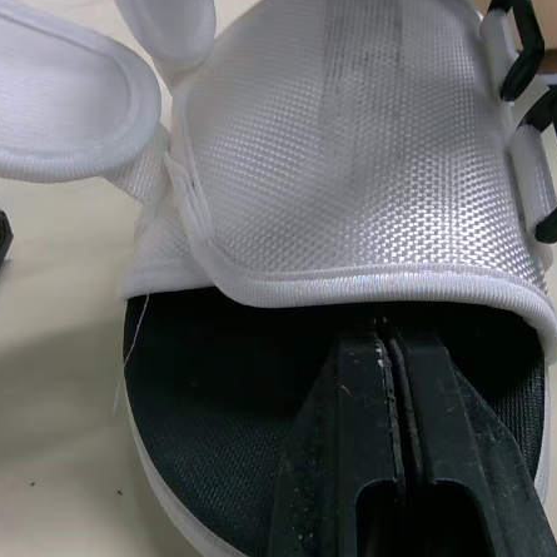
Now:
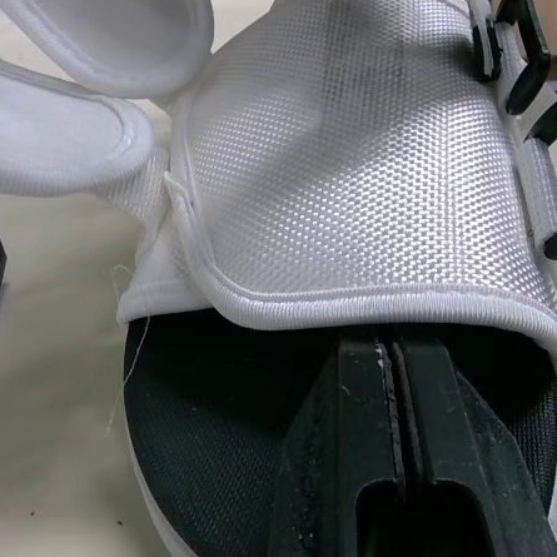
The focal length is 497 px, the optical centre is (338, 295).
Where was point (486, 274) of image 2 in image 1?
[480, 255]
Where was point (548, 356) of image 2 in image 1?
[537, 334]
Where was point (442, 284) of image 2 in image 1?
[438, 264]
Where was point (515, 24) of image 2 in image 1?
[510, 11]
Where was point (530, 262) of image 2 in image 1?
[521, 244]
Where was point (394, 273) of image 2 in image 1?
[392, 253]
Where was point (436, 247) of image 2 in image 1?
[432, 228]
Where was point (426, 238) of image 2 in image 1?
[423, 219]
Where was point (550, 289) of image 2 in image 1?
[539, 271]
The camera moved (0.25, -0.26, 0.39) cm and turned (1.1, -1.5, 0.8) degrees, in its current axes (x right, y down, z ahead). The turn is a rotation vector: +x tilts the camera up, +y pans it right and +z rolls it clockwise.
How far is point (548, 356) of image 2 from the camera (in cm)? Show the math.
In image 1: (537, 334)
Lens distortion: small
Without the rotation = (537, 334) rotated by (-1.1, 1.5, -0.8) degrees = (553, 341)
Shift in y = 341 - 356 = -15 px
Pixels from centre = 341 - 295 = 46 px
Depth = (focal length * move down - pixels from centre * move ahead) / shift = (497 * (-0.26) - 46 * 0.39) / (-15) = (-129.22 - 17.94) / (-15) = -147.16 / (-15) = 9.8 cm
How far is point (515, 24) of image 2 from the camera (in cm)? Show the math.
In image 1: (510, 11)
Lens distortion: small
Without the rotation = (510, 11) rotated by (-1.1, 1.5, -0.8) degrees = (519, 19)
Shift in y = 19 - 24 = -5 px, too small to triangulate
Depth ≈ 11.3 cm
